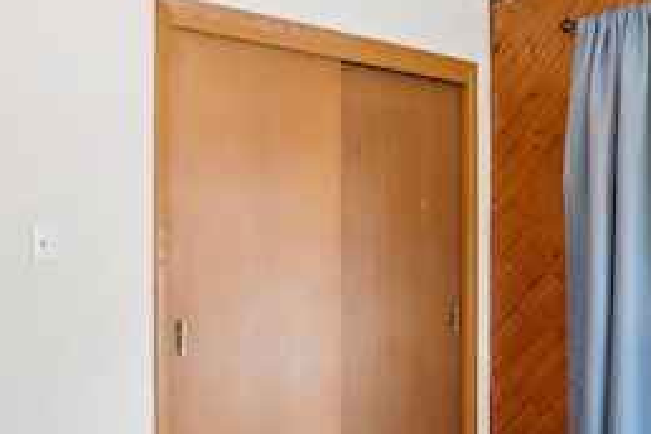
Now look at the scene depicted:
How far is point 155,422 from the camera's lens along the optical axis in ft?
8.85

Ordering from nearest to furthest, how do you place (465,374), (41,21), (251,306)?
(41,21), (251,306), (465,374)

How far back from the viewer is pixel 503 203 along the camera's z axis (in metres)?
3.72

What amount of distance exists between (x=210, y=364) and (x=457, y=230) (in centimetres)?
144

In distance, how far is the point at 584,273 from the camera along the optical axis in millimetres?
3153

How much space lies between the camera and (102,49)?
267cm

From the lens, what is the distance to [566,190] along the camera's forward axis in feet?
10.7

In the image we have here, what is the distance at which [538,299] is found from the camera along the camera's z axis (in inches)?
139

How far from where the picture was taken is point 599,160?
3096 millimetres

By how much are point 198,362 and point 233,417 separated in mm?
270

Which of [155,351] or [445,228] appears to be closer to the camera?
[155,351]

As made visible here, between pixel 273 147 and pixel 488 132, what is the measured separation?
122 cm

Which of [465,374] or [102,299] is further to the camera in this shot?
[465,374]

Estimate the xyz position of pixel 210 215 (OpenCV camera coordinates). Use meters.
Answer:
(-0.43, 0.00, 2.93)

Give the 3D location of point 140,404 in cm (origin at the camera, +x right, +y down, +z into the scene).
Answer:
(-65, 66, 267)

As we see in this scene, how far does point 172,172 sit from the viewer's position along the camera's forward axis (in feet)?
9.30

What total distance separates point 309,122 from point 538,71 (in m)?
1.14

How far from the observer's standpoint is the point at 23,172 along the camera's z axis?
249 cm

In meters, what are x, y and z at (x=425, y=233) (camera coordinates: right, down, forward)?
(0.46, 0.08, 3.62)

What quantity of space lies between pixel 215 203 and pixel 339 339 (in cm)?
81

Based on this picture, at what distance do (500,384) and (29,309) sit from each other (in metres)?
2.22

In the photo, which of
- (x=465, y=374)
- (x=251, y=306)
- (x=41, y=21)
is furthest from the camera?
(x=465, y=374)
